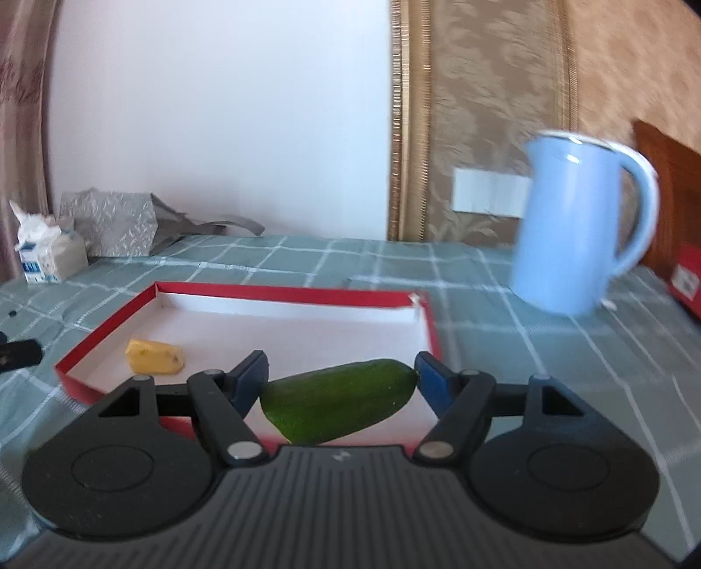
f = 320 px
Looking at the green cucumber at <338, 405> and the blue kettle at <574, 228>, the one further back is the blue kettle.
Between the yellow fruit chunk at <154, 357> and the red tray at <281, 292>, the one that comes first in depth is the yellow fruit chunk.
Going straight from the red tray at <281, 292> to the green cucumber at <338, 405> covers 251 mm.
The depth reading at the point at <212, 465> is 50 mm.
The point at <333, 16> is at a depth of 587 mm.
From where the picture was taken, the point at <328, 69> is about 644 mm away.
